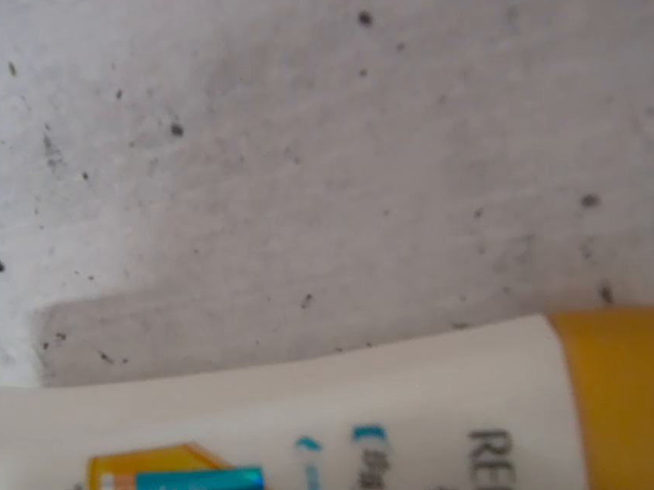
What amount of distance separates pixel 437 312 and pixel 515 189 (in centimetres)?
2.2

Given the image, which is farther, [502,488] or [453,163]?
[453,163]

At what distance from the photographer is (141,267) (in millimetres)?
101

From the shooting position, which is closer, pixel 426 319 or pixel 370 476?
pixel 370 476

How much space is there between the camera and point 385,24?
8.9 cm

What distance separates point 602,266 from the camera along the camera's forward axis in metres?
0.09

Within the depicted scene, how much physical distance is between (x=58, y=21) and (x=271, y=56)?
0.04 meters

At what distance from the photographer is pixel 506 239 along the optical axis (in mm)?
92

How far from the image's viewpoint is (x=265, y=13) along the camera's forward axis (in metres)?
0.09

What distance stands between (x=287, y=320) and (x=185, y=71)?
0.154 ft

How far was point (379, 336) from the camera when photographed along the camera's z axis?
97mm

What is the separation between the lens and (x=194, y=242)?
3.89 inches

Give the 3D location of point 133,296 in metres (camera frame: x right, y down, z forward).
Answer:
(-0.041, 0.010, 0.102)

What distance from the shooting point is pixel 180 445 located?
0.08m

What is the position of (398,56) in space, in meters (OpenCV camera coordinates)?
(0.010, -0.028, 0.090)

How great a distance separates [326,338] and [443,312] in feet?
0.07

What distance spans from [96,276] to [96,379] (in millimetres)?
22

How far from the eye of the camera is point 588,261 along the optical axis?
0.09m

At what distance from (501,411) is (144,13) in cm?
8.5

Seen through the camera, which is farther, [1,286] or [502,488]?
[1,286]

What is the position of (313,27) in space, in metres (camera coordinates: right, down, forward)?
(-0.003, -0.033, 0.091)
